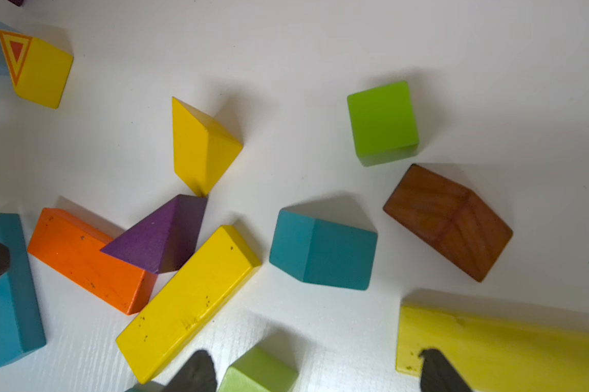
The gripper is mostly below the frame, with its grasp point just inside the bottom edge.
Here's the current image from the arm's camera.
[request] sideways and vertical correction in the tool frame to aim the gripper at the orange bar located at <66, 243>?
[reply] 15.7 centimeters to the left, 4.5 centimeters down
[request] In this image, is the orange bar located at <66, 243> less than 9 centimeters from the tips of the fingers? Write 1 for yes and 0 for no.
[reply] 0
